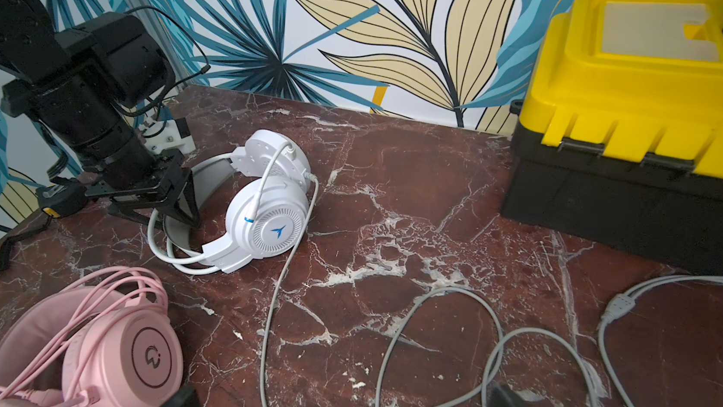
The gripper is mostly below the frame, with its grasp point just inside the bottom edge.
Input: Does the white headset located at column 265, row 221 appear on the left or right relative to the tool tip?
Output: left
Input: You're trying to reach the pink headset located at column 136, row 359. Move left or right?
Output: left
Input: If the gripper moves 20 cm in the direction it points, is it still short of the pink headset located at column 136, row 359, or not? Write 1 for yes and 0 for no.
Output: 0
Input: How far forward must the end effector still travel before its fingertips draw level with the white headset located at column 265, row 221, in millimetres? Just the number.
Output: 230
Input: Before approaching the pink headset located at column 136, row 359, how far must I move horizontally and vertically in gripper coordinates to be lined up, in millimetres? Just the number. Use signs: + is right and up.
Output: (-174, -117)
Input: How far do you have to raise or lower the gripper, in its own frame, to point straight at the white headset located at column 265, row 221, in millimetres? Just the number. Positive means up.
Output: -47
